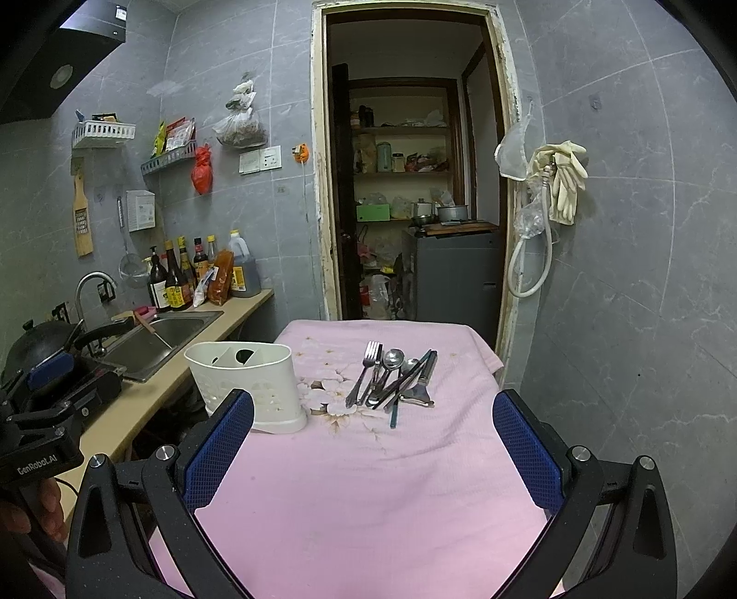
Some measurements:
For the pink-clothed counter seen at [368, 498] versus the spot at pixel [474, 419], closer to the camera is the pink-clothed counter seen at [368, 498].
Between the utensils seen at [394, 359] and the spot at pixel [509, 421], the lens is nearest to the spot at pixel [509, 421].
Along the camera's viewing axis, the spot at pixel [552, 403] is eighty-five centimetres out.
